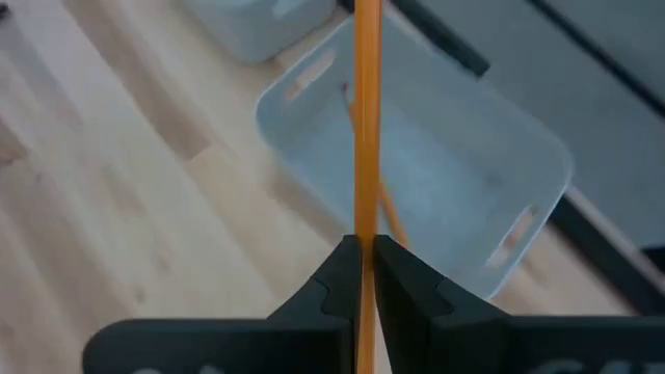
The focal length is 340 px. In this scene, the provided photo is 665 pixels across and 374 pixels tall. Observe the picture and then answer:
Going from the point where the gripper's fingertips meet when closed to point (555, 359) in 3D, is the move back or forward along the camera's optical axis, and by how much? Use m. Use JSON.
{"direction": "back", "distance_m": 0.073}

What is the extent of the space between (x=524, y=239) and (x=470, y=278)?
4.9 cm

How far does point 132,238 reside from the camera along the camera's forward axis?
0.879ft

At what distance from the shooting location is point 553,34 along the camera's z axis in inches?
57.80

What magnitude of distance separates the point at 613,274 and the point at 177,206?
0.377 m

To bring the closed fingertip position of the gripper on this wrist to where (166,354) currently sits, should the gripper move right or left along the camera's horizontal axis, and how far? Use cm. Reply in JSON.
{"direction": "left", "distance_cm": 2.9}

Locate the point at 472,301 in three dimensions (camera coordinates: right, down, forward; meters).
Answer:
(0.026, 0.021, 0.064)

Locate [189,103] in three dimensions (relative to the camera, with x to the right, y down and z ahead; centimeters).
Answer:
(-13.3, -7.9, 30.8)

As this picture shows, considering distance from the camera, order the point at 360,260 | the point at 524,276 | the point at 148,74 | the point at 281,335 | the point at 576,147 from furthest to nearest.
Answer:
the point at 576,147 > the point at 148,74 > the point at 524,276 > the point at 360,260 > the point at 281,335

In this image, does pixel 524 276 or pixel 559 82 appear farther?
pixel 559 82

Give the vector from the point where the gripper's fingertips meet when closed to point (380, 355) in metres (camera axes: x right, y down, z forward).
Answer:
(0.025, 0.110, 0.148)

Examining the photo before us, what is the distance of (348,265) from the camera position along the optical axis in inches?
3.22

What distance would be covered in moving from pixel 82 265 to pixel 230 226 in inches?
4.51

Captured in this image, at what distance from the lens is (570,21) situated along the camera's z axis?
1501 mm

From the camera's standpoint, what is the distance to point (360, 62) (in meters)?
0.095

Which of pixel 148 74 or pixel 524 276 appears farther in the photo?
pixel 148 74

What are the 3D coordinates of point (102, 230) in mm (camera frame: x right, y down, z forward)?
(-186, 33, 268)

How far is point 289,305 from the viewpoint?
6.4cm

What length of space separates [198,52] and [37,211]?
0.636 ft

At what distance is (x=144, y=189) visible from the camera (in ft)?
0.921

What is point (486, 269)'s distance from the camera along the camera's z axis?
9.34 inches

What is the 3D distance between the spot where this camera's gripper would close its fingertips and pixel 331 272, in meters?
0.033

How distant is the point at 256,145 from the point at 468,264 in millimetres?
205

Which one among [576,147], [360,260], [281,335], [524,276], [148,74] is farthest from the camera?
[576,147]

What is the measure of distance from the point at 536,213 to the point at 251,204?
0.217 metres

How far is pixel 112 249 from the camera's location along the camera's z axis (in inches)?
10.39

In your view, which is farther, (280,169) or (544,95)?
(544,95)
